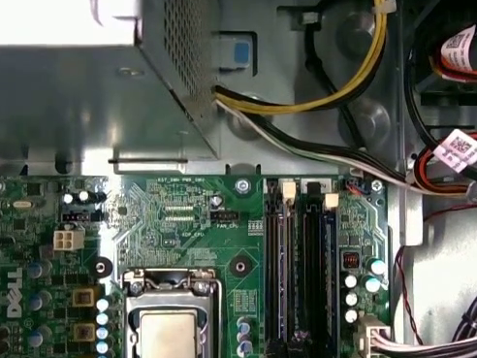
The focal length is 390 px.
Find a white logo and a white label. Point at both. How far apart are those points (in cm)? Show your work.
White logo: pixel (15, 276), depth ≈ 20.5 cm
White label: pixel (456, 48), depth ≈ 15.4 cm
Difference in the image plane ≈ 23.5 cm
Depth difference = 20.5 - 15.4 = 5.1 cm
Distance = sqrt(difference in the image plane^2 + depth difference^2) = sqrt(23.5^2 + 5.1^2) = 24.0 cm
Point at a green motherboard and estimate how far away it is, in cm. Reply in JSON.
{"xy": [107, 293], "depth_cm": 20.4}
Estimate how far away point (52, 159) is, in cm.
21.0
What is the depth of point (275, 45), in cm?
22.2
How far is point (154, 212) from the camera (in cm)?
20.8
